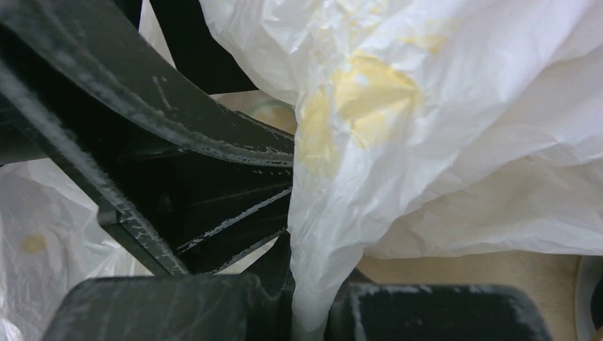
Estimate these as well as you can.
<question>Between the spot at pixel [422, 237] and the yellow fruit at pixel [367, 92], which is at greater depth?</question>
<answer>the spot at pixel [422, 237]</answer>
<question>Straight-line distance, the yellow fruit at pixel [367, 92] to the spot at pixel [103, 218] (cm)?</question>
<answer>7.1 centimetres</answer>
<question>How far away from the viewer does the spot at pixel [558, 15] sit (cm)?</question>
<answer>7.6 centimetres</answer>
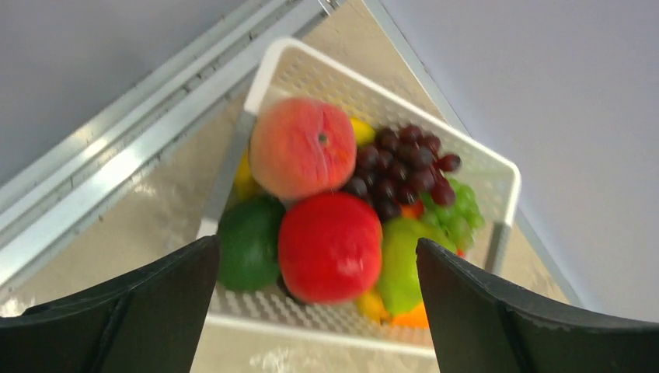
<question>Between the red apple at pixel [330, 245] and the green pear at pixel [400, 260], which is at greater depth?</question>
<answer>the green pear</answer>
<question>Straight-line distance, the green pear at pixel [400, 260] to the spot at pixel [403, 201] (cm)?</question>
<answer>6.5 centimetres</answer>
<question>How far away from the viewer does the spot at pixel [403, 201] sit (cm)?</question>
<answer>30.1 centimetres</answer>
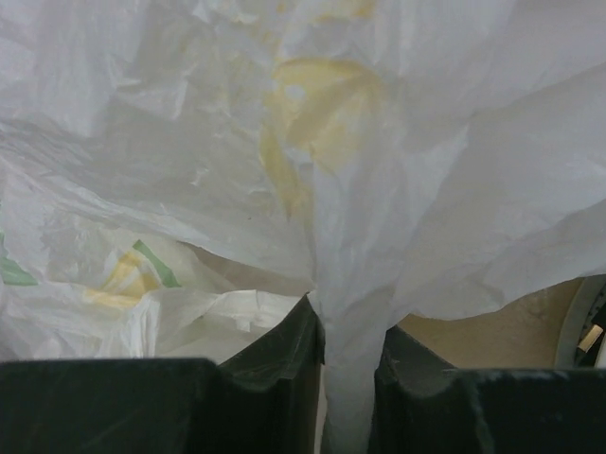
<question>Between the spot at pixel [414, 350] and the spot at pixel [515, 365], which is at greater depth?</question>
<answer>the spot at pixel [515, 365]</answer>
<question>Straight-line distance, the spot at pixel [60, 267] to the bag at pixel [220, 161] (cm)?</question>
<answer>10.1 centimetres</answer>
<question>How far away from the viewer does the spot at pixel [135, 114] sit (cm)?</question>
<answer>16.3 centimetres</answer>
